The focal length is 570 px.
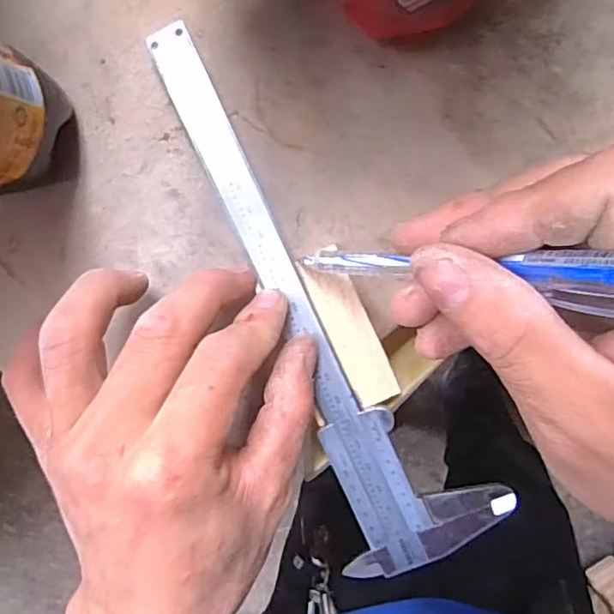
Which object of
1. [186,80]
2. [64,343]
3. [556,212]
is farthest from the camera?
[186,80]

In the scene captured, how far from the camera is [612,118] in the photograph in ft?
0.686

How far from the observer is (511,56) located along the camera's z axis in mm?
209

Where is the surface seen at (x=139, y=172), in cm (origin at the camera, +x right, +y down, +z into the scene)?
(-6.6, -5.3, 22.5)

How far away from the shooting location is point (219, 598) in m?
0.185

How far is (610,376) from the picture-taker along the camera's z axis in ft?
0.423

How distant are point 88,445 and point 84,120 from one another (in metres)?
0.128

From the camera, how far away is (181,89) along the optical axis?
0.211 m

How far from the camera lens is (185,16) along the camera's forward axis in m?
0.215

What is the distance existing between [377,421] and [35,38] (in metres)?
0.198

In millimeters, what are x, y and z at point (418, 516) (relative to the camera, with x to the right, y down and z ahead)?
(44, 83, 225)

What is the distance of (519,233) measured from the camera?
128mm

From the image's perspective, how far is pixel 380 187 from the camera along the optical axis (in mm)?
221

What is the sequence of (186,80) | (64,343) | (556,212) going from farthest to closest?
1. (186,80)
2. (64,343)
3. (556,212)

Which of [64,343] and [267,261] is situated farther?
[267,261]

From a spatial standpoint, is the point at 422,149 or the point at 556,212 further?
the point at 422,149

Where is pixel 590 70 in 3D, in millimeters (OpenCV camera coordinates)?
(103, -86, 208)

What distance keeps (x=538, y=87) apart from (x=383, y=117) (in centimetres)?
5.7

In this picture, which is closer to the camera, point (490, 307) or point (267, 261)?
point (490, 307)

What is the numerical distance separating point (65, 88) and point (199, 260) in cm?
8.3

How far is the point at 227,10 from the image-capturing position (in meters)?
0.214

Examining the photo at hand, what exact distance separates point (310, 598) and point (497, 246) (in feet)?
1.384

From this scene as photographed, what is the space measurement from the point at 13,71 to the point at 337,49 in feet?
0.365
